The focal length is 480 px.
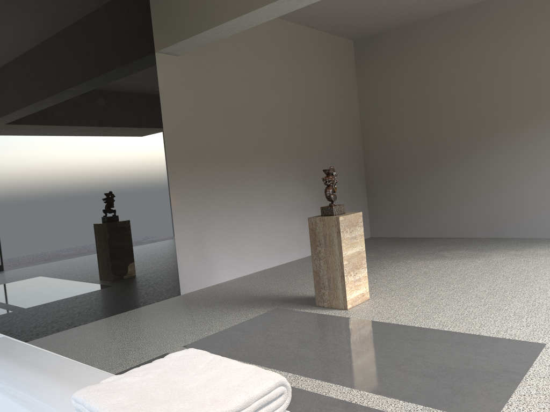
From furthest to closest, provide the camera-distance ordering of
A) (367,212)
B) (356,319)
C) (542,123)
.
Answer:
(367,212) → (542,123) → (356,319)

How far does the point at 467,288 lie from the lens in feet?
12.5

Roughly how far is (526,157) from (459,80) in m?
1.31

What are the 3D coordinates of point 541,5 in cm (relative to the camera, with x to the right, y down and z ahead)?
(311, -229, 557)

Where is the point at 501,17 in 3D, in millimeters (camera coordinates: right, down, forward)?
(2788, -2254, 5852)

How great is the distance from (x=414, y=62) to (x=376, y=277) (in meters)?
3.52

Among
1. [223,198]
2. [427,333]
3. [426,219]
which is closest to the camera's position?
[427,333]

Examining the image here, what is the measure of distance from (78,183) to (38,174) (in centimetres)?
32

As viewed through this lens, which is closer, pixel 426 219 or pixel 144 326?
pixel 144 326

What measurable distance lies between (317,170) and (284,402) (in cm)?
553

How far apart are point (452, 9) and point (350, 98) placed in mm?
1772

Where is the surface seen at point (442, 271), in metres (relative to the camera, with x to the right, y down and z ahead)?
(1.58, 0.67, 4.49)

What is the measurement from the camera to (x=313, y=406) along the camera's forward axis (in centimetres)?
209

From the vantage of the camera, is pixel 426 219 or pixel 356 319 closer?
pixel 356 319

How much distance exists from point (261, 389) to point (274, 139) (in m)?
4.96

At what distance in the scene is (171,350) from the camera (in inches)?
118

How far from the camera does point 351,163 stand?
700cm

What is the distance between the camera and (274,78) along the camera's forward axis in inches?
227

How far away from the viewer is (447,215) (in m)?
6.53

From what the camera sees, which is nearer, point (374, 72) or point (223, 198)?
point (223, 198)

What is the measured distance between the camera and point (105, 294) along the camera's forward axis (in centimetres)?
398

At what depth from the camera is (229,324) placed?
3.45 meters

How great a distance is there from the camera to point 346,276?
11.6 ft
